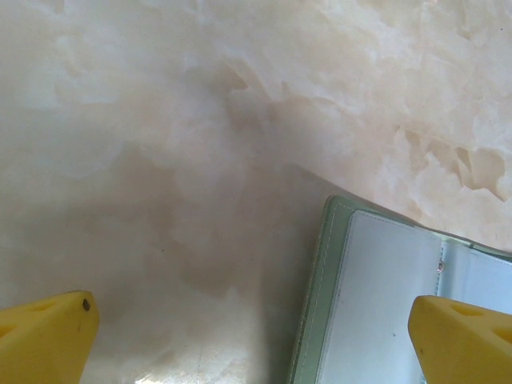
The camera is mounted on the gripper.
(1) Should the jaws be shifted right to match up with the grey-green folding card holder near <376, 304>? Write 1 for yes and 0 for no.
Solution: 1
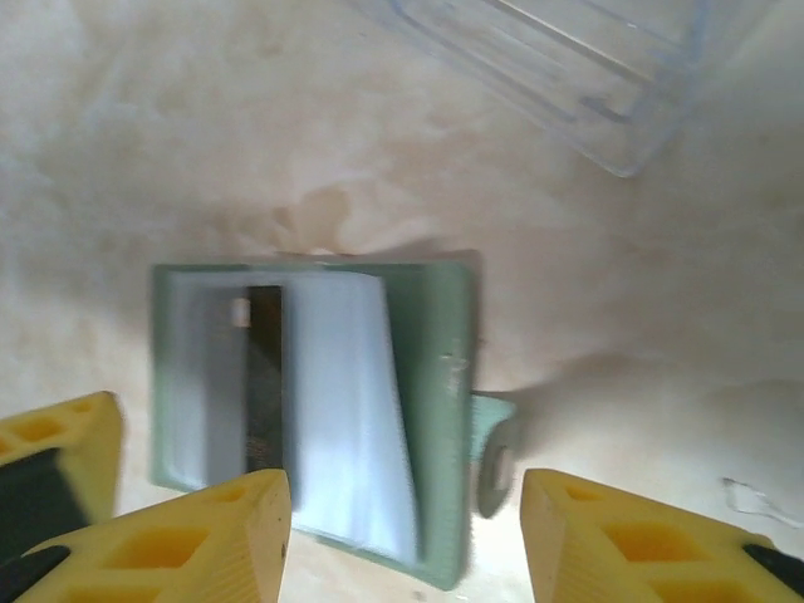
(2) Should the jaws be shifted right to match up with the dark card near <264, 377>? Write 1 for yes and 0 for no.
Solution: 0
